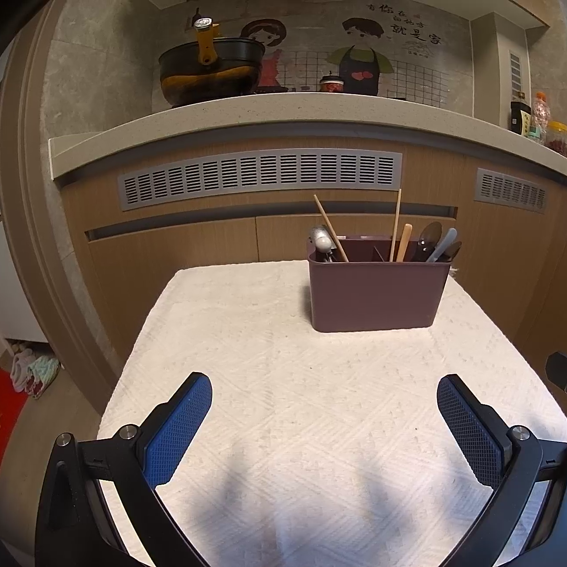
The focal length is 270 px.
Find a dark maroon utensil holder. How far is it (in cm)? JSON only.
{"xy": [364, 294], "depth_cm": 32.8}
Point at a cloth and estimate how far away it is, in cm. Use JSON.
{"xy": [323, 455], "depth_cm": 21.2}
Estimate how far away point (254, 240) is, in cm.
52.3
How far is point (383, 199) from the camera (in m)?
0.506
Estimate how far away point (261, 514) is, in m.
0.158
